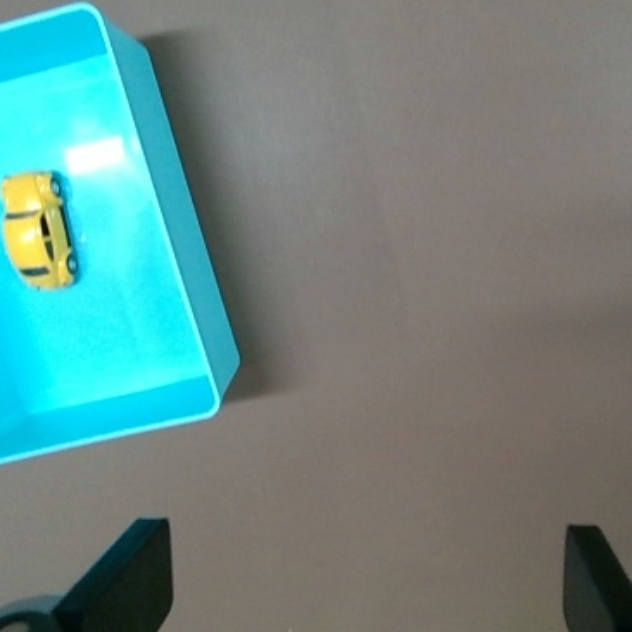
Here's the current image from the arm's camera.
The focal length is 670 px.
What depth would a depth sensor at the camera report for the car, in millimetres? Roughly is fine. Say it as you would aloud. -> five hundred seventy-two millimetres
In the real world, how long is the car, in millimetres? Roughly is fine. Say it as you would aloud. -> one hundred three millimetres
Guess how far the bin is from the lens. In millimetres, please. Roughly is fine. Say it as you would aloud. -> five hundred fifty-nine millimetres
